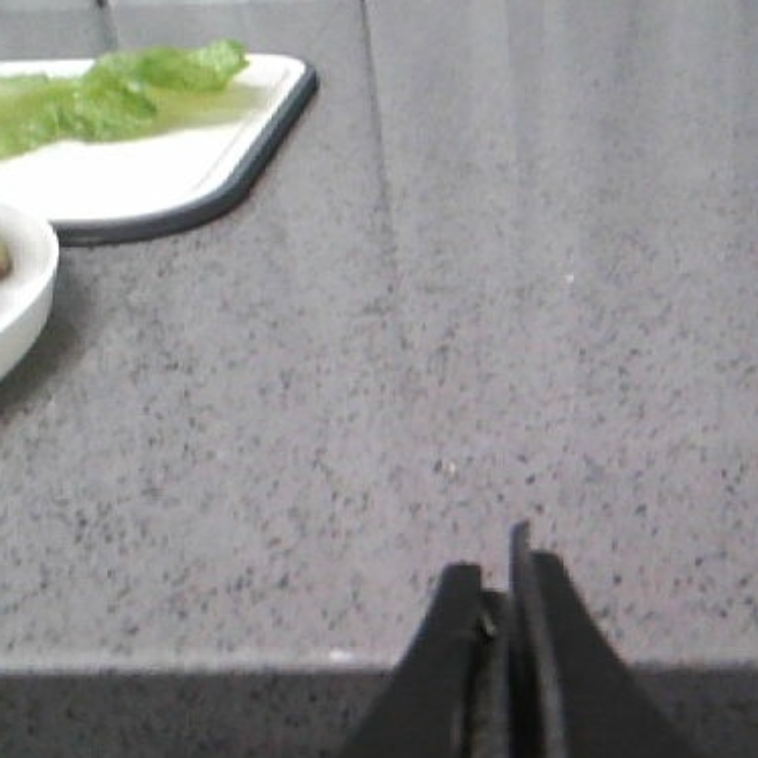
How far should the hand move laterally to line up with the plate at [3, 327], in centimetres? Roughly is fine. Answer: 13 cm left
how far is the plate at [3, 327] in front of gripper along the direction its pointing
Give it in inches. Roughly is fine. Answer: Approximately 6 in
